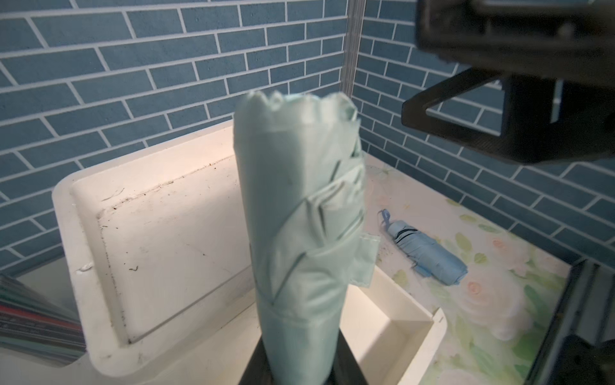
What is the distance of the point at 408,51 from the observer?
0.562m

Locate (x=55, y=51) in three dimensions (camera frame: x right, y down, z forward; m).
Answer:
(-0.385, -0.229, 0.339)

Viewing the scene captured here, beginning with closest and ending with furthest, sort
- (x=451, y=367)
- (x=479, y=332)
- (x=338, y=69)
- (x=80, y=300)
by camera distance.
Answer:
(x=80, y=300) → (x=451, y=367) → (x=479, y=332) → (x=338, y=69)

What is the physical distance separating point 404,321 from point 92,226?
364mm

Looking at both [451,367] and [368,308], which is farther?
[451,367]

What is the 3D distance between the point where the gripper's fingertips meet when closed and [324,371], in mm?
34

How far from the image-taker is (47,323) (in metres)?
0.295

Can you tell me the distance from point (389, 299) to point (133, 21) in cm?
58.8

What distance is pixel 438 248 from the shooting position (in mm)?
442

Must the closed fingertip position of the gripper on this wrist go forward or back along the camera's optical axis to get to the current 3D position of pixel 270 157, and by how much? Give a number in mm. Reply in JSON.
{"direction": "back", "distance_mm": 48}

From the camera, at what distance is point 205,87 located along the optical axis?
49.0 cm

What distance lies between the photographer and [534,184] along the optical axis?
477 millimetres

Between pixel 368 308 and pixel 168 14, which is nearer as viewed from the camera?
pixel 368 308

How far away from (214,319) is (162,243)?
0.290ft

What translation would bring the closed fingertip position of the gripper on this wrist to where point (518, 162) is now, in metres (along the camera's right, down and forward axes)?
(0.125, -0.074, 0.028)

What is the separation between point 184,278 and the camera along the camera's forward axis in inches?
6.83

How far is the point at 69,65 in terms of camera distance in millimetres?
356

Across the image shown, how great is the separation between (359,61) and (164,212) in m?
0.700

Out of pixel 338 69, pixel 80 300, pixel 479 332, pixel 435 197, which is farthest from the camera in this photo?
pixel 338 69

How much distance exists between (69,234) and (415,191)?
2.288ft

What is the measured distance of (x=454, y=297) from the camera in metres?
0.417

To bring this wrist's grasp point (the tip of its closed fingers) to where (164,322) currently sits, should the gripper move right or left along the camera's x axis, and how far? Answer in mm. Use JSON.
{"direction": "left", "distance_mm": 96}

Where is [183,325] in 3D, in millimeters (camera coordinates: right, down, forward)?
(-81, 76, 149)

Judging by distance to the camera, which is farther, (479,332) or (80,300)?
(479,332)

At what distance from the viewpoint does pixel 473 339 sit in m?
0.369

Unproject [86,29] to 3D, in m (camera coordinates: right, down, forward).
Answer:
(-0.342, -0.266, 0.345)

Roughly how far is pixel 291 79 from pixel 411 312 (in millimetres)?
599
